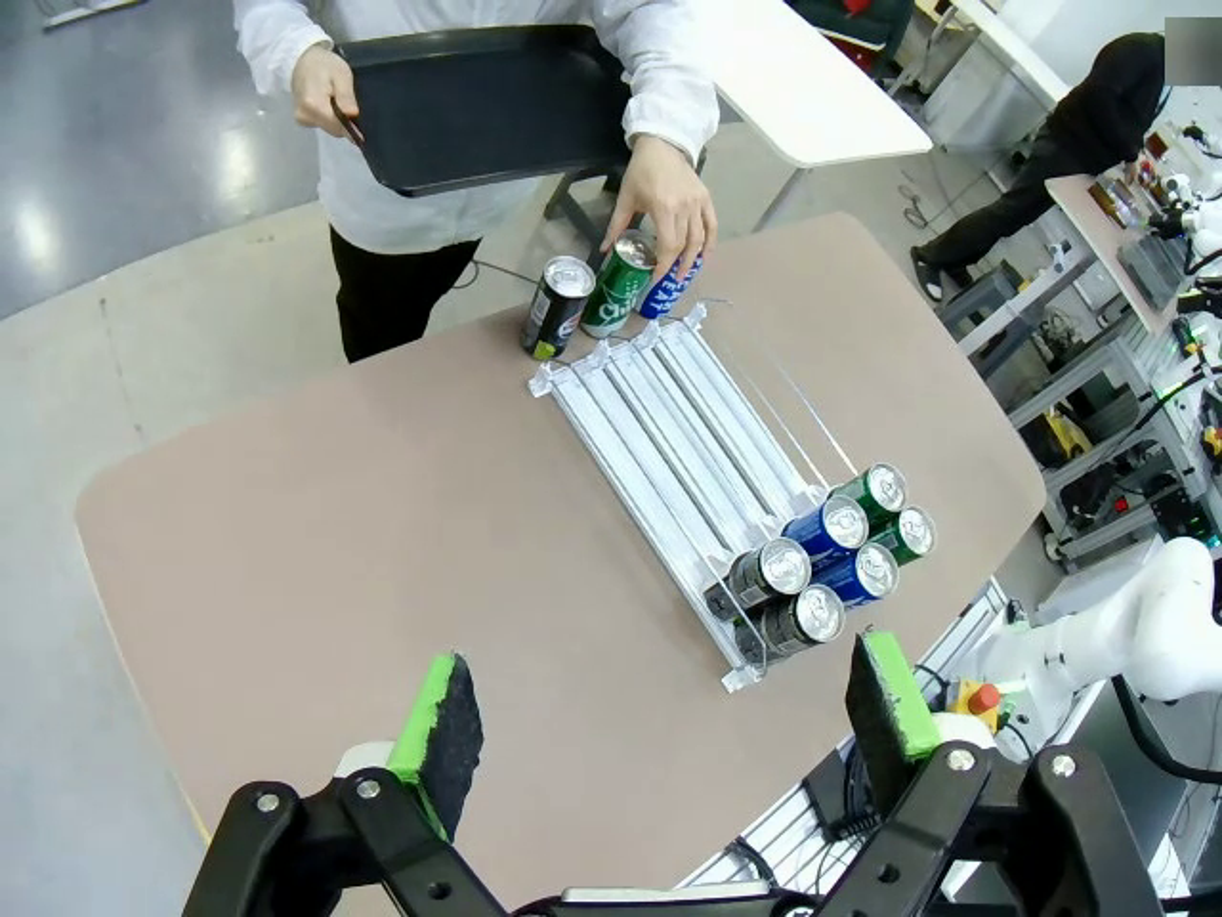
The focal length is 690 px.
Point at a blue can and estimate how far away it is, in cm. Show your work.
Position in the image: (833, 530)
Edges: (815, 510), (845, 557)
Size in pixels = sqrt((845 - 815)^2 + (557 - 510)^2) = 56 px
Physical size ≈ 5.2 cm
Depth = focal length * physical size / size in pixels = 690 * 5.2 / 56 = 64.1 cm
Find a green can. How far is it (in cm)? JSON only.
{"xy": [909, 535], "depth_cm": 63.0}
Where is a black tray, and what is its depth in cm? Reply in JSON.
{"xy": [468, 106], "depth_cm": 62.4}
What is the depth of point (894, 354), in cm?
96.3
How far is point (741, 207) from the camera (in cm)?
243.9
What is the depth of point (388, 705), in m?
0.546
